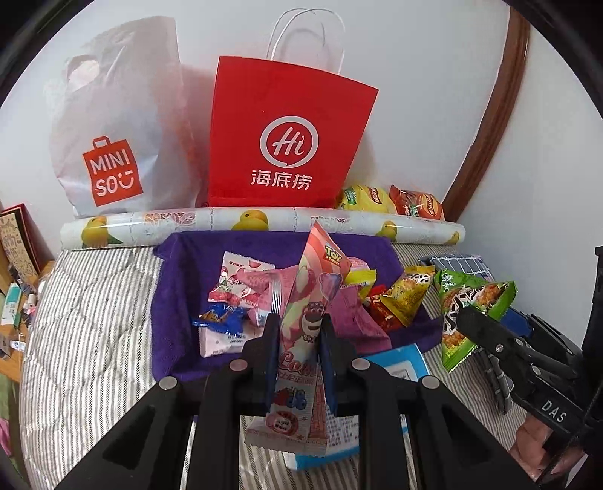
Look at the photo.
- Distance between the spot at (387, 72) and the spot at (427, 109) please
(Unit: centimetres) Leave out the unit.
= 14.8
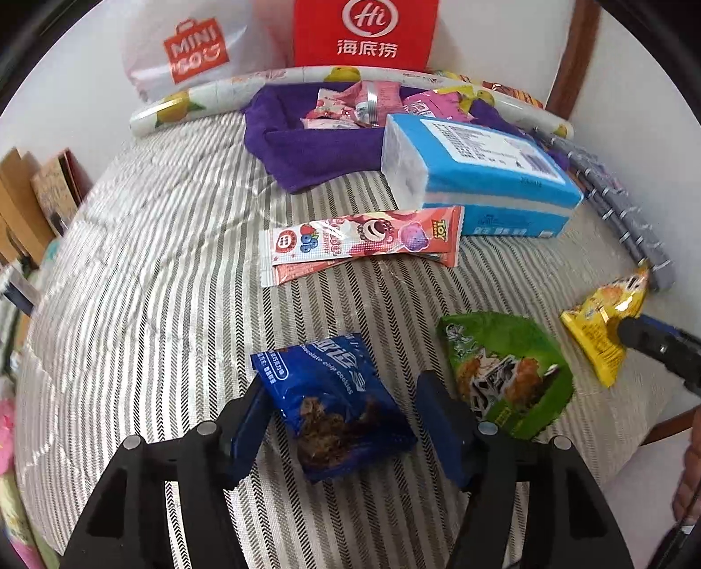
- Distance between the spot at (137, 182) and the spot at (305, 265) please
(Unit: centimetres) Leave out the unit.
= 24.4
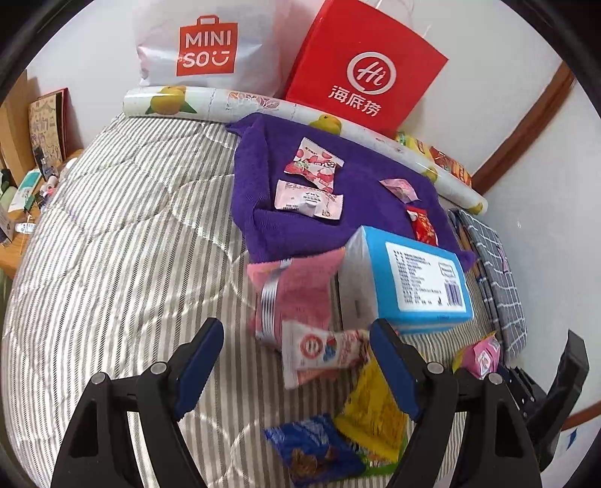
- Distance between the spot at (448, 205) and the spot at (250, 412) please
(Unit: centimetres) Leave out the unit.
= 58.2
